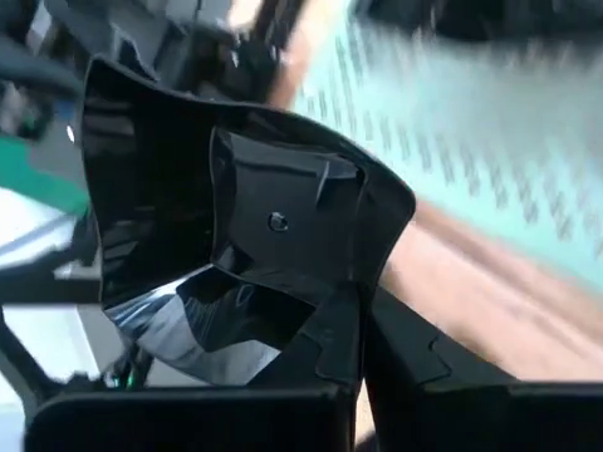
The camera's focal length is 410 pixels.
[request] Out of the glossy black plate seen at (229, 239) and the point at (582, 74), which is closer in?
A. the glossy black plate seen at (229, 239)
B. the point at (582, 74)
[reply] A. the glossy black plate seen at (229, 239)
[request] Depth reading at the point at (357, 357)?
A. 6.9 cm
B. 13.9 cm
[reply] A. 6.9 cm
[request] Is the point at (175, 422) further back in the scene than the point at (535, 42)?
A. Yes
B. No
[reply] B. No
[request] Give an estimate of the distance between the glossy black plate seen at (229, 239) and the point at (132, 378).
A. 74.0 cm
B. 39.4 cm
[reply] A. 74.0 cm
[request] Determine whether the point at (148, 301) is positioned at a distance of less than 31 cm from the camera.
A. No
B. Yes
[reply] B. Yes
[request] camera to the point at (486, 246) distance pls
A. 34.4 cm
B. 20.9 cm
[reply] A. 34.4 cm
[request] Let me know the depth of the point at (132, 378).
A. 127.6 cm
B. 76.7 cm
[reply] B. 76.7 cm
